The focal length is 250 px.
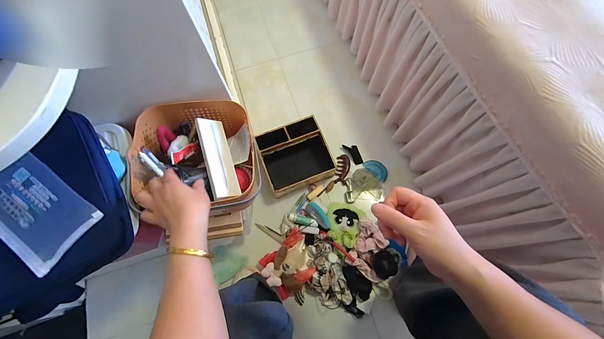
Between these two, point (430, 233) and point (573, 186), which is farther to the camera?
point (573, 186)

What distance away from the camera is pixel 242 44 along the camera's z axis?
1.090 m

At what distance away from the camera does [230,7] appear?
4.077ft

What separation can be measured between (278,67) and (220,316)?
0.941m

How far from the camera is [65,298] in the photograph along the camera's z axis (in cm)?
56.1

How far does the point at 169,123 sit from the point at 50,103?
13.32 inches

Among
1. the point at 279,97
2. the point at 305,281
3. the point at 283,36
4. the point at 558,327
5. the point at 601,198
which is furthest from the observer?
the point at 283,36

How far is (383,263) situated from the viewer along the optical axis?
27.60 inches

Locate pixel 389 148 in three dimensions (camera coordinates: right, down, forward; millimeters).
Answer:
(305, -74, 892)

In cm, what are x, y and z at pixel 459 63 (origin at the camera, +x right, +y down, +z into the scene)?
(34.8, -23.5, 56.1)

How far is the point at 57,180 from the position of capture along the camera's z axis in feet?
1.382

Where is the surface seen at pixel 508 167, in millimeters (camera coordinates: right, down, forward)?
(431, -5, 531)

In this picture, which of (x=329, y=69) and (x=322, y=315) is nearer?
(x=322, y=315)

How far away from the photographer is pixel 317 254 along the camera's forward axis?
742mm

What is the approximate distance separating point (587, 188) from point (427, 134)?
391mm

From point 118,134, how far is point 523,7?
0.837 m

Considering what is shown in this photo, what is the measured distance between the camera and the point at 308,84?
1022mm

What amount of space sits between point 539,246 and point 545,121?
0.826 ft

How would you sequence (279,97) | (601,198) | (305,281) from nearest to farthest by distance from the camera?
1. (601,198)
2. (305,281)
3. (279,97)

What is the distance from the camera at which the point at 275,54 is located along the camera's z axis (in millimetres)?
1065

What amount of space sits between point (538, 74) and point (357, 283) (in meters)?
0.624

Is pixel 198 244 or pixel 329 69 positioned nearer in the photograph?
pixel 198 244

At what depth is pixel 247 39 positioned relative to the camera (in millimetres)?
1099
